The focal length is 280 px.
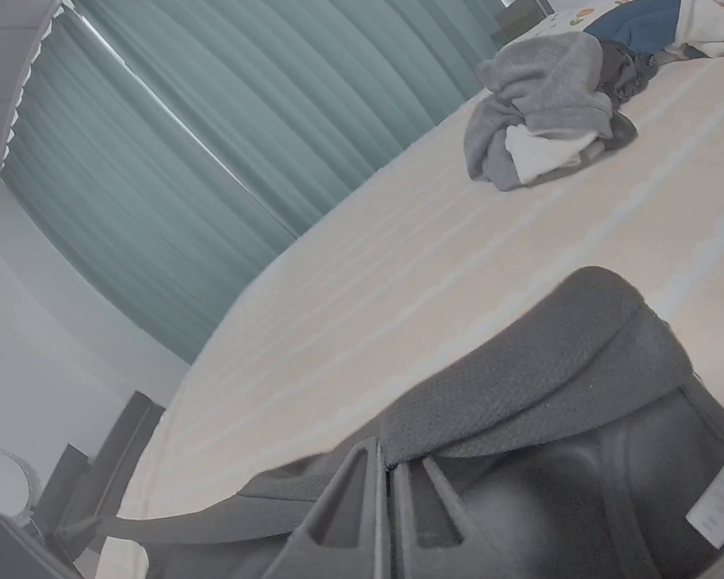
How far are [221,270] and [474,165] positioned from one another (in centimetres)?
177.5

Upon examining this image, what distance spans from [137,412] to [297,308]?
2130 mm

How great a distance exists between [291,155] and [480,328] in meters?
1.481

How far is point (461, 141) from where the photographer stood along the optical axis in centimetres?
58.2

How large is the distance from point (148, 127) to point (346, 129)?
116.3cm

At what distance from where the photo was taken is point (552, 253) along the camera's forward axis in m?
0.186

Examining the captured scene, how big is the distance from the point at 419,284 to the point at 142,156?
1916mm

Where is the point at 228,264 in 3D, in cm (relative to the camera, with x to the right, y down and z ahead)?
(-86.6, -16.0, 173.4)

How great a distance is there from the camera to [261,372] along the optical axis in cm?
43.9

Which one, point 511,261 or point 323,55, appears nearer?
point 511,261

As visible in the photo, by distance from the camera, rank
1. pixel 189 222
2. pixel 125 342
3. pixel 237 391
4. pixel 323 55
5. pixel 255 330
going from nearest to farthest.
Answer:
pixel 237 391 → pixel 255 330 → pixel 323 55 → pixel 189 222 → pixel 125 342

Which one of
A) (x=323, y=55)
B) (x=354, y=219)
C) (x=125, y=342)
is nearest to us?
(x=354, y=219)

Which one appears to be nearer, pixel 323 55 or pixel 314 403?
pixel 314 403

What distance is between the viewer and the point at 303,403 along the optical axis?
0.288 m

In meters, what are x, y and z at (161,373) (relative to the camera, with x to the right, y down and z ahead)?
(-1.659, 0.675, 1.988)

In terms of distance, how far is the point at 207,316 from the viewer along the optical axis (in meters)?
1.960

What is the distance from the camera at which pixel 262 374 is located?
429 millimetres

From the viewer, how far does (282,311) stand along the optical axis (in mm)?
600

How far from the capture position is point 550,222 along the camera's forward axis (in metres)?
0.209

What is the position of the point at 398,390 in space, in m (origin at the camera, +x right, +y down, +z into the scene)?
(0.027, 0.078, 0.209)

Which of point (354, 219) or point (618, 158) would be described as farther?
point (354, 219)

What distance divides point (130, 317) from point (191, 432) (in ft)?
7.193

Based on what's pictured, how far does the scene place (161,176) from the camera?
4.661ft
